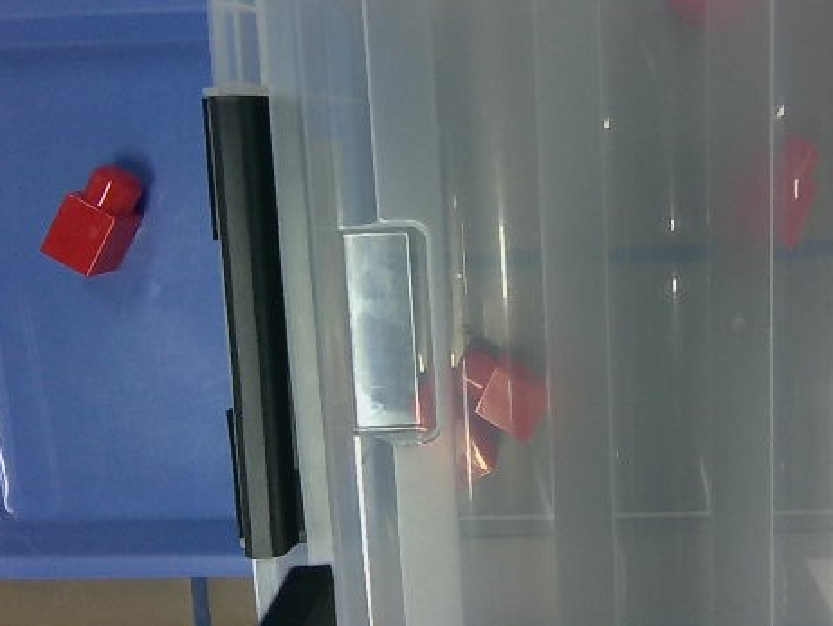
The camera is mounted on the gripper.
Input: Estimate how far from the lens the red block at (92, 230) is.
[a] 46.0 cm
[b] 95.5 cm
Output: [a]
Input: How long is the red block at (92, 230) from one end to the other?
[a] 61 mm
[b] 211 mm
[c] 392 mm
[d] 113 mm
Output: [a]
